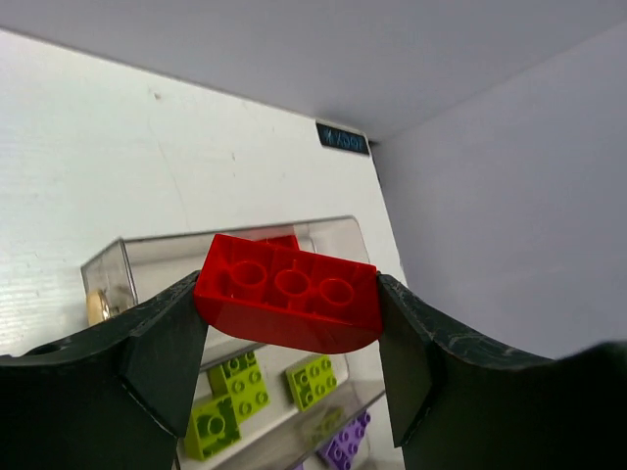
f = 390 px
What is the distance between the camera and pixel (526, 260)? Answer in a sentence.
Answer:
In camera coordinates, pixel (526, 260) has a depth of 48.4cm.
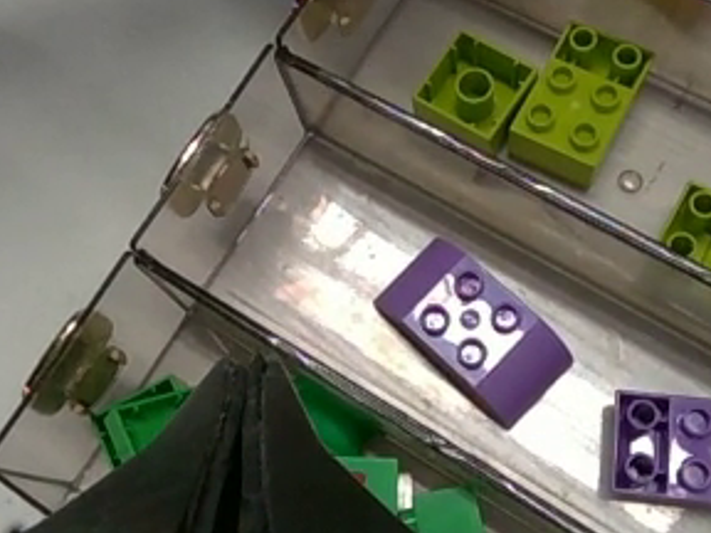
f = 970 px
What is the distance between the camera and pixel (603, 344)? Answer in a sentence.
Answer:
In camera coordinates, pixel (603, 344) has a depth of 33.0cm.
